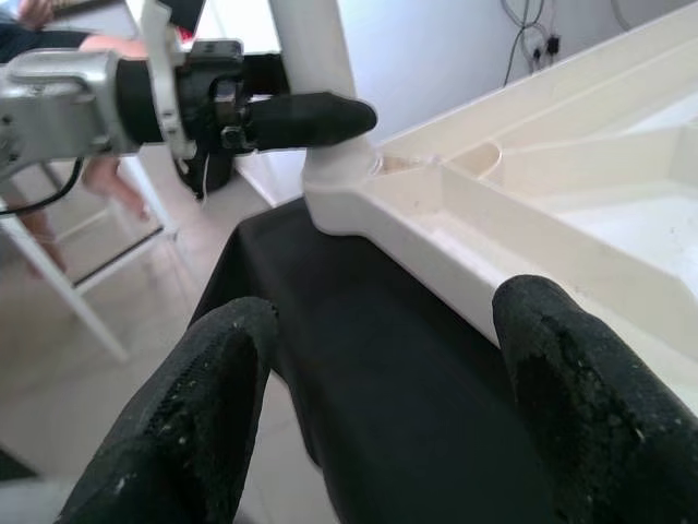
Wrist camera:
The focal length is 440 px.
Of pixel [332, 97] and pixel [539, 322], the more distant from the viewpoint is pixel [332, 97].
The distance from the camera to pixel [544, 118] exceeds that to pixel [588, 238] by twelve centimetres.
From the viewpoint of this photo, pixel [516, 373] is nine centimetres away.
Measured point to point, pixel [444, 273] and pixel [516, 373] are thirteen centimetres apart.
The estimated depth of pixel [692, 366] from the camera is fifteen centimetres.
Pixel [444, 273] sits twenty-one centimetres from the camera.
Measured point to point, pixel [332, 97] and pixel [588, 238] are fourteen centimetres apart.
